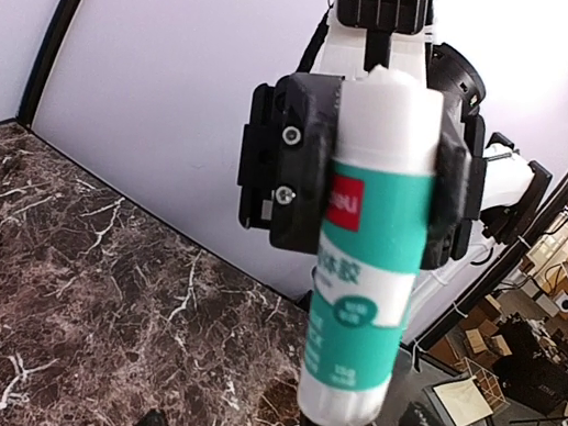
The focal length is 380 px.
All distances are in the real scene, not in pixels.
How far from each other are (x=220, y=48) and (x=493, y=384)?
305.8 centimetres

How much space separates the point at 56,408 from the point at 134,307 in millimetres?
189

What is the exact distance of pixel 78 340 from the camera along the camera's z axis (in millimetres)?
371

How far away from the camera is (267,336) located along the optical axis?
57.8 centimetres

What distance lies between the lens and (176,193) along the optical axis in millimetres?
713

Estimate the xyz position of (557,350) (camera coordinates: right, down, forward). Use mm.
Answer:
(2645, 1296, 2798)

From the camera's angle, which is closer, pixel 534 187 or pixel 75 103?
pixel 534 187

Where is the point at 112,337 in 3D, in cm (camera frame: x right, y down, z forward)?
(-20.7, 14.9, 40.5)

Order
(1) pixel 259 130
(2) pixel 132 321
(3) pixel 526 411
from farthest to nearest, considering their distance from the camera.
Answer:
(3) pixel 526 411 → (2) pixel 132 321 → (1) pixel 259 130

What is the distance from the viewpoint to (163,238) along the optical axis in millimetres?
624

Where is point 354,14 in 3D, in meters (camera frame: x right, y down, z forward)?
(0.028, -0.079, 0.134)

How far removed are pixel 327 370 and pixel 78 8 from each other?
2.607ft

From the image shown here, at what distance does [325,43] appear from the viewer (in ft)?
0.517

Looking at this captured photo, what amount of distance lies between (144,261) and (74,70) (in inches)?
16.81

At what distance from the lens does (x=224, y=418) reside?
1.325 ft

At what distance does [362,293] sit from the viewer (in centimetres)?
7.5

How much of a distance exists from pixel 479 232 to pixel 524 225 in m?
0.062

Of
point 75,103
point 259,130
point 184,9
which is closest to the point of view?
point 259,130

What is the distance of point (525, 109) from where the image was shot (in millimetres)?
578

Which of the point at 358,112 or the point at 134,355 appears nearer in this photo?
the point at 358,112

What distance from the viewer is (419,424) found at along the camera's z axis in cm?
7.5

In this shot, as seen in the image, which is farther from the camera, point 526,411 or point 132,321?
point 526,411

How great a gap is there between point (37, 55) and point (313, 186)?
0.800 metres
